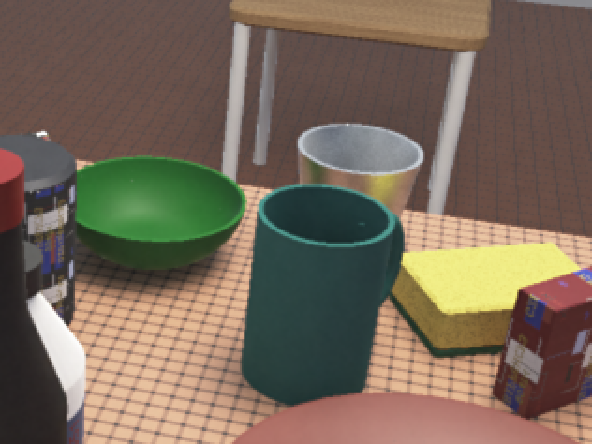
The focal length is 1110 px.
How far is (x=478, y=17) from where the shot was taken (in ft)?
6.62

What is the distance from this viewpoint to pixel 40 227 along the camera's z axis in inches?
24.29

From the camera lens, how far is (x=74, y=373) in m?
0.44

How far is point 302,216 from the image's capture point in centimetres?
65.7

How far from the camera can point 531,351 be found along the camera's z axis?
637mm

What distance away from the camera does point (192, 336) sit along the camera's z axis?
0.69 m

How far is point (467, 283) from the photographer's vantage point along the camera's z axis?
2.334 ft
